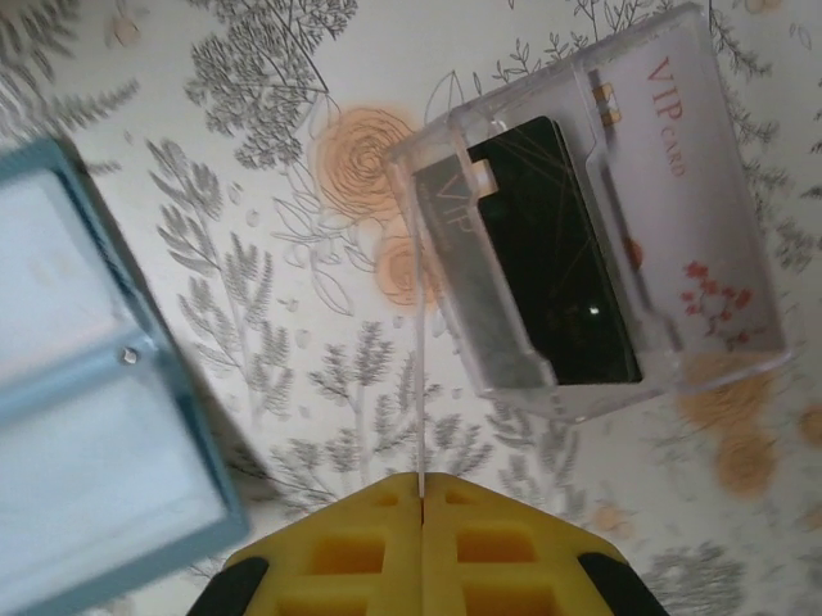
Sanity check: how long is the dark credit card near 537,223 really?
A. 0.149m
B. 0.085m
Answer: B
